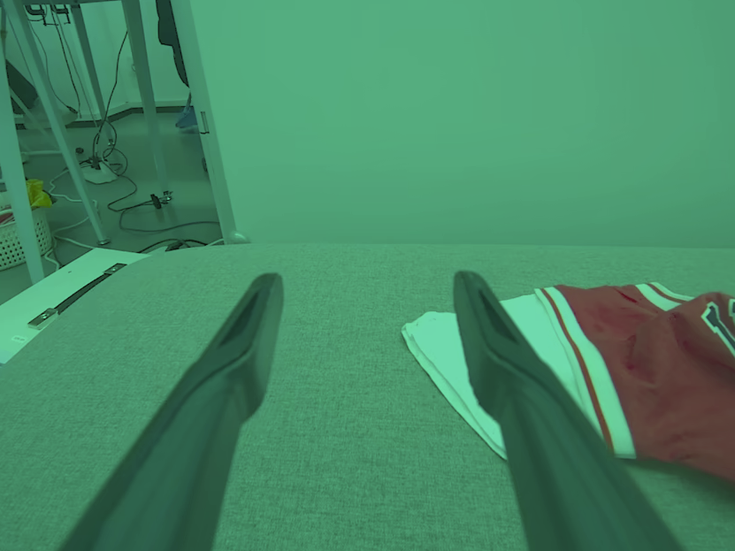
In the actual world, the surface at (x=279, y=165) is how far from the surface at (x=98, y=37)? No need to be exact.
roughly 241 cm
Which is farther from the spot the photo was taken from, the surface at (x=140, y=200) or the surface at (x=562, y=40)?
the surface at (x=140, y=200)
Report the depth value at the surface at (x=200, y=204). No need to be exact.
roughly 151 cm
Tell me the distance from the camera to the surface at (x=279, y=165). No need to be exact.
roughly 68 cm
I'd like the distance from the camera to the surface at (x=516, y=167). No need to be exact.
roughly 62 cm
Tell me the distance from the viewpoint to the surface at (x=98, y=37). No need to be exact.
roughly 227 cm
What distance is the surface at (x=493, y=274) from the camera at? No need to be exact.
roughly 40 cm
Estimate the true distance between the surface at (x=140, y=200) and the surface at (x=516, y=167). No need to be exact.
roughly 142 cm
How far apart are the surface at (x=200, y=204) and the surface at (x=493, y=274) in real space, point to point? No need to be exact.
roughly 135 cm
